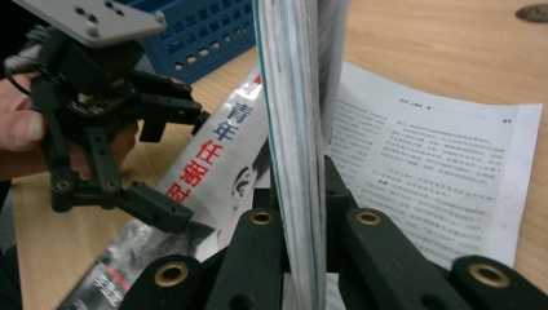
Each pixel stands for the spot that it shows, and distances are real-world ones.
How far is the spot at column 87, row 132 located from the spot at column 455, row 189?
23 cm
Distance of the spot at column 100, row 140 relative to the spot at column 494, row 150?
26 cm
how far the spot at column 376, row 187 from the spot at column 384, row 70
15 cm
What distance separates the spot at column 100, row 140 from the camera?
17 cm
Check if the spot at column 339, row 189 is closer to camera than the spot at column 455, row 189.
yep
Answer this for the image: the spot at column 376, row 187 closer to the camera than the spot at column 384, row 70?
yep
